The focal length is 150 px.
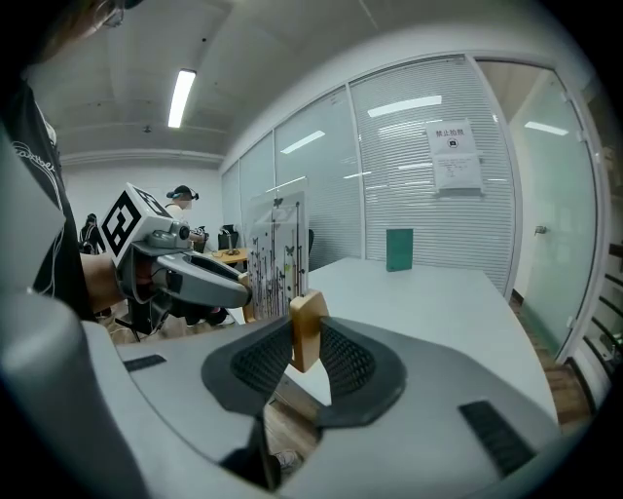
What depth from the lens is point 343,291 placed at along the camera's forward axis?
2.126 ft

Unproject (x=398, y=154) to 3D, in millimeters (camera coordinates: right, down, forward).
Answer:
(650, -673, 866)

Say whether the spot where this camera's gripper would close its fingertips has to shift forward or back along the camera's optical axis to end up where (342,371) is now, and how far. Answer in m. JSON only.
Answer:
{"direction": "back", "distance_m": 0.033}

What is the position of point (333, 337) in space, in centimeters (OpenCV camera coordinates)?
(1.6, 5.9, 8.6)

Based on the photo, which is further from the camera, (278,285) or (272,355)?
(278,285)

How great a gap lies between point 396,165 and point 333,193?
580mm

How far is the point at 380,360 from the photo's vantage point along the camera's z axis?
0.168 feet

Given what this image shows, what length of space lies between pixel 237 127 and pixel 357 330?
3.81m

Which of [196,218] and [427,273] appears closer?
[427,273]

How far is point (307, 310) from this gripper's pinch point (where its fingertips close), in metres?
0.008

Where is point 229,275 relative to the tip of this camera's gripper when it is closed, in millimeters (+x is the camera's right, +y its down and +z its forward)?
(-93, -18, 64)

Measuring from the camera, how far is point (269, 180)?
190.1cm

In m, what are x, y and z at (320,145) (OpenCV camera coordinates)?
(0.116, -1.005, 1.286)

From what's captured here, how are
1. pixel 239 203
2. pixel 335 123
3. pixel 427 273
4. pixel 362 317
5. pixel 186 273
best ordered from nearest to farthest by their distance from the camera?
pixel 186 273 < pixel 362 317 < pixel 427 273 < pixel 335 123 < pixel 239 203

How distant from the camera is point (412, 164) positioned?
2.700ft

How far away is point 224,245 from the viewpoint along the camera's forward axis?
275.4 cm

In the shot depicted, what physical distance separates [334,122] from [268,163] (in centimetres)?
109.5

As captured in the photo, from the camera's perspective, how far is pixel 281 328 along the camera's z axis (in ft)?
0.31

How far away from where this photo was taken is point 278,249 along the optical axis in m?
0.11

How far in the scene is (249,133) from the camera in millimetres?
2095

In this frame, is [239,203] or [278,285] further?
[239,203]

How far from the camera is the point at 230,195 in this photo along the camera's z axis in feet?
9.48

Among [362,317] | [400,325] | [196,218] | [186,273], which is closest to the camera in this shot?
[186,273]

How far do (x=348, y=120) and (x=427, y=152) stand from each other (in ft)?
2.44

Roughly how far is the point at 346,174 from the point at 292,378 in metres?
1.34

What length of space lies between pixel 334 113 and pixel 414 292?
5.280ft

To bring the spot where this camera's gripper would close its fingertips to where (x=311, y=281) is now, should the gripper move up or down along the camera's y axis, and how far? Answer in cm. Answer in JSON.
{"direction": "down", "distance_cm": 13.7}
